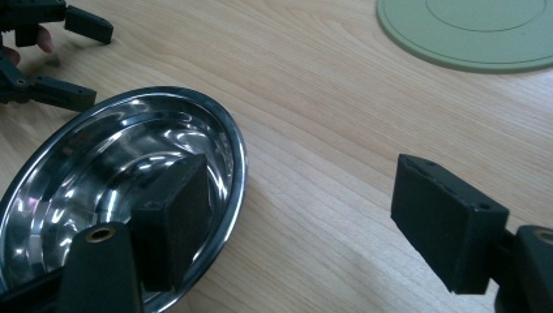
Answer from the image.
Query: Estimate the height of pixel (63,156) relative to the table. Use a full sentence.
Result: Relative to the table, the height of pixel (63,156) is 41 mm.
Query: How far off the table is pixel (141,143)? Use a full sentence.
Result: Pixel (141,143) is 25 mm above the table.
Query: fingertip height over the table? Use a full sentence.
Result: To bring its tips level with the table, the hand must descend 62 mm.
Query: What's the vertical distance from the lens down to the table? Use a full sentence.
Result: The camera is 161 mm above the table.
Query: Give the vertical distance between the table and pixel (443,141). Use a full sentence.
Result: Measured up from the table, pixel (443,141) is at 0 mm.
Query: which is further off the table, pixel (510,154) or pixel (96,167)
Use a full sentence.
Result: Of pixel (510,154) and pixel (96,167), pixel (96,167) is higher.
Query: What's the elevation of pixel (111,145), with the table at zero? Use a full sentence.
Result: Relative to the table, the height of pixel (111,145) is 31 mm.
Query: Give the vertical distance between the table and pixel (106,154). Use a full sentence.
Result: Measured up from the table, pixel (106,154) is at 28 mm.
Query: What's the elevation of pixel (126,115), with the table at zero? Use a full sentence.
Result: Measured up from the table, pixel (126,115) is at 41 mm.
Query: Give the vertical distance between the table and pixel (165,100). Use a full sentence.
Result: Measured up from the table, pixel (165,100) is at 45 mm.
